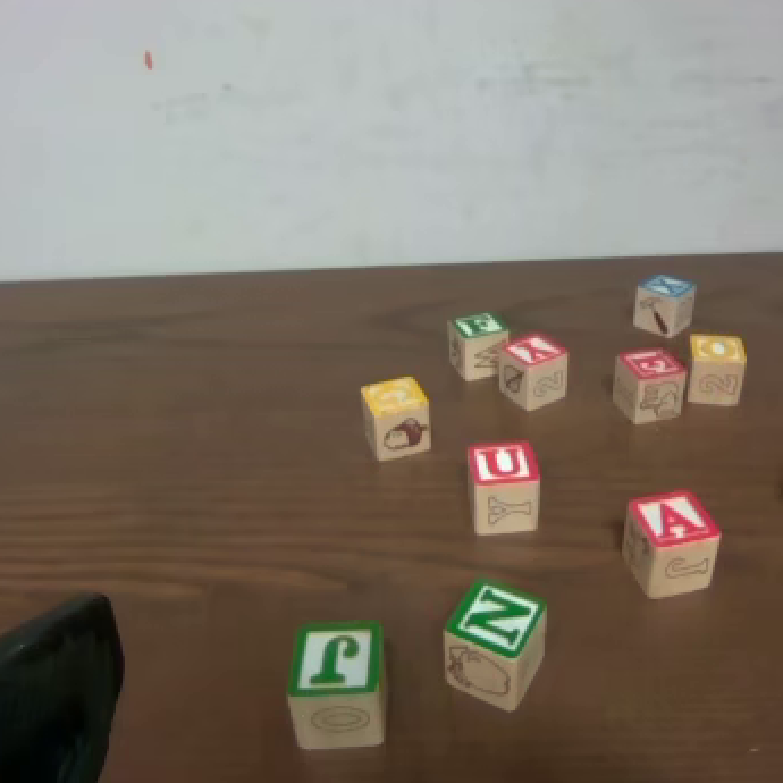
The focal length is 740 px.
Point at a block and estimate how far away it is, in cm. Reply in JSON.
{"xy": [493, 643], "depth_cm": 25.7}
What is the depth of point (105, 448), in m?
0.41
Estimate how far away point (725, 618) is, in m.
0.30
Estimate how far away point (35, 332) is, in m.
0.54
